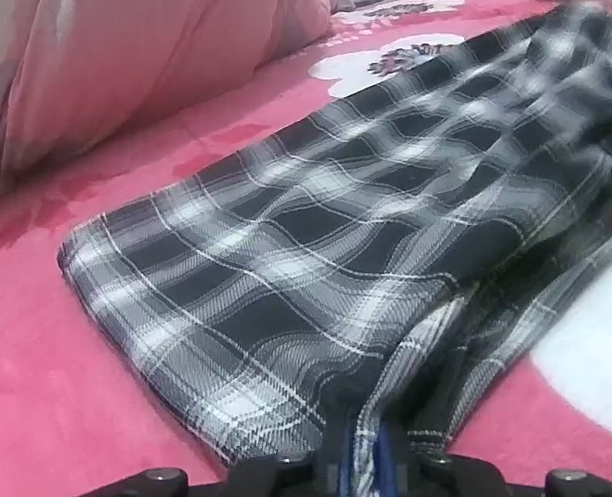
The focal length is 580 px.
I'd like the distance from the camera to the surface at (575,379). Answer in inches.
about 6 inches
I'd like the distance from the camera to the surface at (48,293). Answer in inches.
about 12 inches
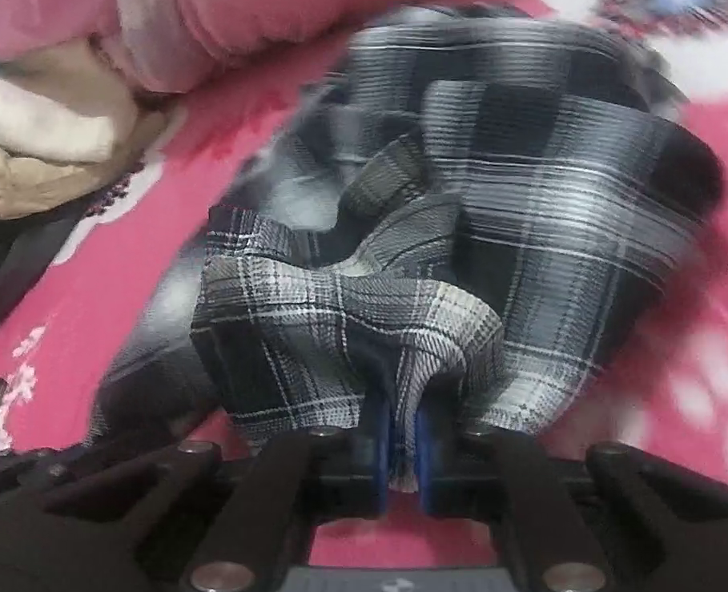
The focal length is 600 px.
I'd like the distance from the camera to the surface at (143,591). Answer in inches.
about 2 inches
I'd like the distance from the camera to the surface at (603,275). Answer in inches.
about 6 inches
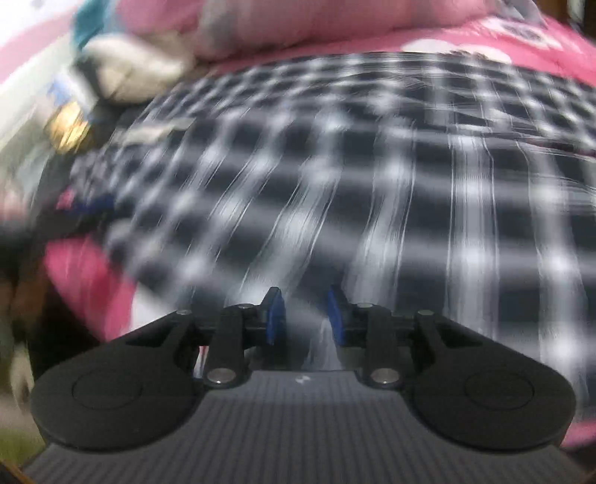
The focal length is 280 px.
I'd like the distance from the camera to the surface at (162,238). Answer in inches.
about 10 inches
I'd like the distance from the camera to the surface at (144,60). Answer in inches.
about 19 inches
